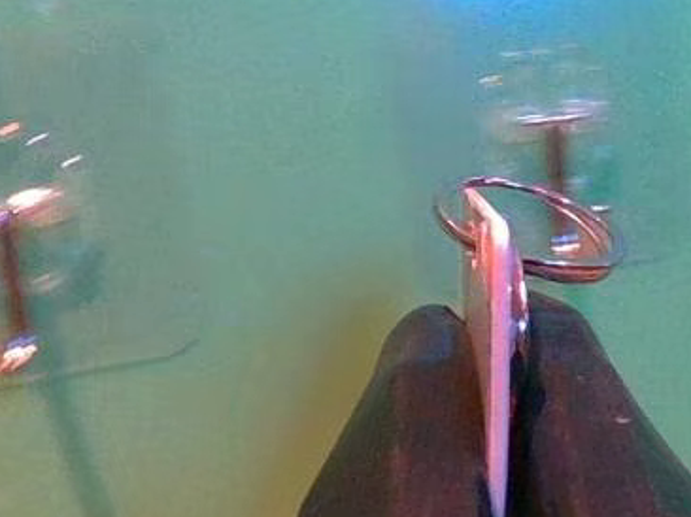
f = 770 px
**Question:** Where along the depth axis is point 425,10, counting from the camera? (Unit: meters) Use a full sentence.
**Answer:** The range from the camera to point 425,10 is 0.128 meters.

**Question:** From this vantage point, how far off is the key at 493,323? (Unit: meters) Use a full sentence.
**Answer:** From the viewpoint of this photo, the key at 493,323 is 0.077 meters away.

**Question:** Which is the closer of the two, point 323,187 or point 455,331? Use a full sentence.
**Answer:** Point 323,187 and point 455,331 differ in depth, and the closer of them is point 455,331.

**Question:** Depth to point 408,125, please. (Unit: meters) Use a full sentence.
**Answer:** Measured from the camera, point 408,125 is 0.131 meters away.

**Question:** Tell which is farther away: point 416,480 or point 202,44. Use a full sentence.
**Answer:** Ranking point 416,480 and point 202,44 by depth, the farther comes out as point 202,44.

